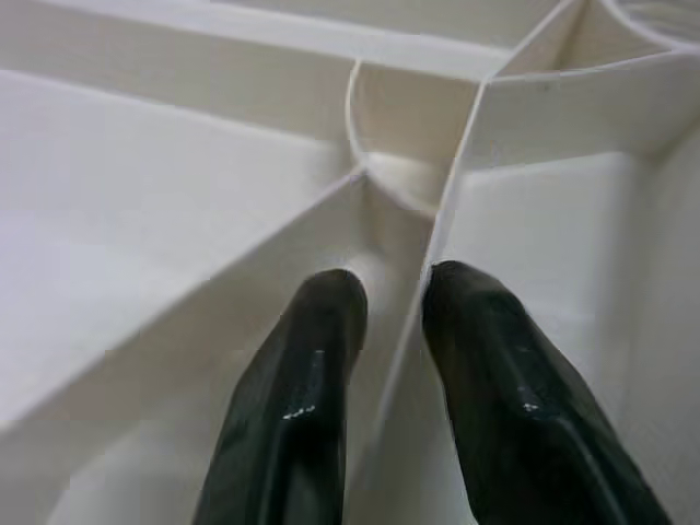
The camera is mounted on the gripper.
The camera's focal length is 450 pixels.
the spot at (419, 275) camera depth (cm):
11.6
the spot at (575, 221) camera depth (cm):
12.3
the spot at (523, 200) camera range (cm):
12.7
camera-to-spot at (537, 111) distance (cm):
12.1
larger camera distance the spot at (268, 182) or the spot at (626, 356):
spot at (268, 182)
